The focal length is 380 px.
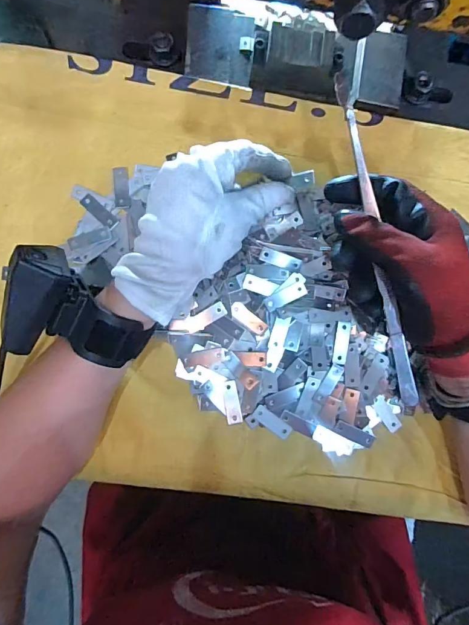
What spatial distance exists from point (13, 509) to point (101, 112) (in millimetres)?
307

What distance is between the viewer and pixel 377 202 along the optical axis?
26.4 cm

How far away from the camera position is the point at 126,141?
326 millimetres

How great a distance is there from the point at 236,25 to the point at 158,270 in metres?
0.26

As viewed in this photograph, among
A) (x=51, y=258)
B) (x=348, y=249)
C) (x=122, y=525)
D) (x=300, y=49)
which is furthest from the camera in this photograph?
(x=122, y=525)

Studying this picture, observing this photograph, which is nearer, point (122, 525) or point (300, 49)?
point (300, 49)

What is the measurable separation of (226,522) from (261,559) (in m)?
0.05

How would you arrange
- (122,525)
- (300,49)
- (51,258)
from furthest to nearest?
(122,525)
(300,49)
(51,258)

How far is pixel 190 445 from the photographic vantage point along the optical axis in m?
0.31

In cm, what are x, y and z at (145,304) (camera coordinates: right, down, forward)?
(-5.6, -0.6, 24.5)

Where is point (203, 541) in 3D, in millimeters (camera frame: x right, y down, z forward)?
(-33, 250, 434)

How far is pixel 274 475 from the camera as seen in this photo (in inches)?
12.40

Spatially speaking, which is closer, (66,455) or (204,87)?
(66,455)

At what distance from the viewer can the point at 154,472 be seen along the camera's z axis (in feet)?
1.04

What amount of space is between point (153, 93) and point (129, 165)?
6.4 cm

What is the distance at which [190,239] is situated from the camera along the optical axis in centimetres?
23.5

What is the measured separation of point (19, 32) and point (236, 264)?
1039 mm

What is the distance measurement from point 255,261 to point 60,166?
0.602ft

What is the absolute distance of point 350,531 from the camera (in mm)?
429

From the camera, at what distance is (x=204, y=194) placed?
23.8 cm

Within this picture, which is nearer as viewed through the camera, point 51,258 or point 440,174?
point 51,258

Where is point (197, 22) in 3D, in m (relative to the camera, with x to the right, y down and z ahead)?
(-0.031, -0.251, 0.320)

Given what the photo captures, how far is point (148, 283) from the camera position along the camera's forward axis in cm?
24.4
